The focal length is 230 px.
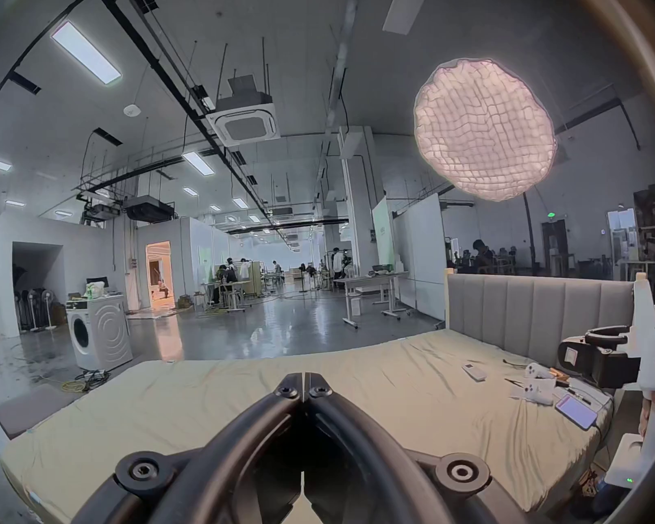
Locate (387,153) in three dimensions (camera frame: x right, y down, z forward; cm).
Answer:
(206.1, -360.5, 710.7)

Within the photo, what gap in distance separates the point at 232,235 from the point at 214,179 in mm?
2058

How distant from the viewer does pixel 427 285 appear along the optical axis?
3.383 m

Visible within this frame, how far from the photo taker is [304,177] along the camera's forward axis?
8.346 m

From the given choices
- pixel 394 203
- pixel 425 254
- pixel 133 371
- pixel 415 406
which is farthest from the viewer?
pixel 394 203

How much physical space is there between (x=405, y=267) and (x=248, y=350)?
10.190 feet

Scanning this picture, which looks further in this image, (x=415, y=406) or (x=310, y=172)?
(x=310, y=172)

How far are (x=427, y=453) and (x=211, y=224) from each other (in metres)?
8.461

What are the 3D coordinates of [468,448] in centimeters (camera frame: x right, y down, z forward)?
(36.9, 45.3, 38.2)

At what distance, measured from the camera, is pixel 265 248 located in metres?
7.543

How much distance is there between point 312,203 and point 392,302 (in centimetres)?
539.0

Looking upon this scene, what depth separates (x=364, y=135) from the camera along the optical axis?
6.584 m

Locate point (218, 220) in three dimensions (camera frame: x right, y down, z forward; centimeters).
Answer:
(-378.1, -148.5, 743.6)

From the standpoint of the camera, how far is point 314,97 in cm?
494.5

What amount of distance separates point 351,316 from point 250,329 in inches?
70.86

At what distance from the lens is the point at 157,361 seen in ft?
3.486

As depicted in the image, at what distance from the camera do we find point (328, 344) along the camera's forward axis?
278.7 centimetres

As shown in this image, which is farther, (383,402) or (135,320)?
(135,320)

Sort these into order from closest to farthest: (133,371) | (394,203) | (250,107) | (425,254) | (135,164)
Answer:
1. (133,371)
2. (250,107)
3. (425,254)
4. (135,164)
5. (394,203)

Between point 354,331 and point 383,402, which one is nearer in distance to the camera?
point 383,402

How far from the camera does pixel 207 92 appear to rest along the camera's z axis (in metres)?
3.999

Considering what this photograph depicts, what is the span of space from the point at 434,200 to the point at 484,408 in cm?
289.4

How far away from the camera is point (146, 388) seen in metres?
0.716
